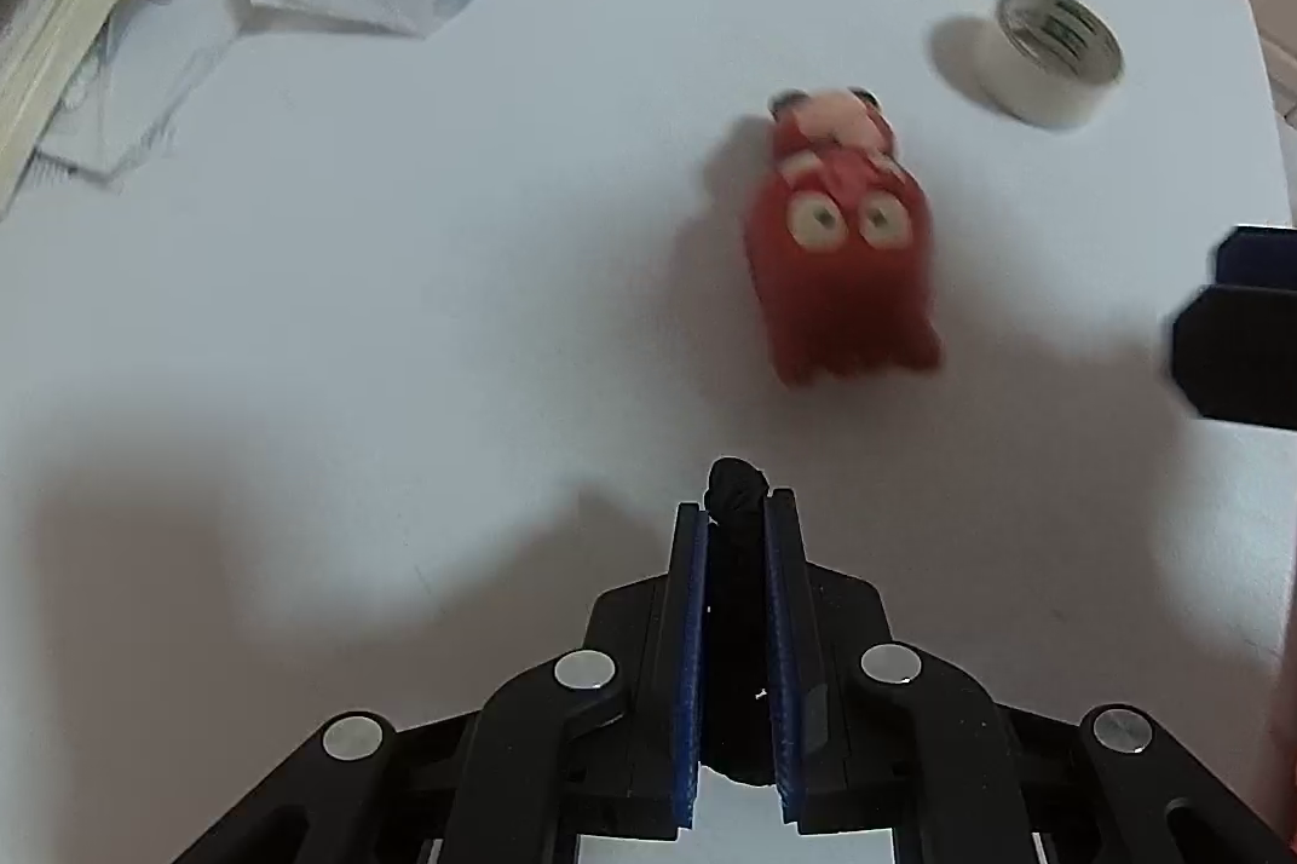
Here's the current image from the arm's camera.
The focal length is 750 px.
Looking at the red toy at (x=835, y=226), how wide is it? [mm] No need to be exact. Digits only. 38
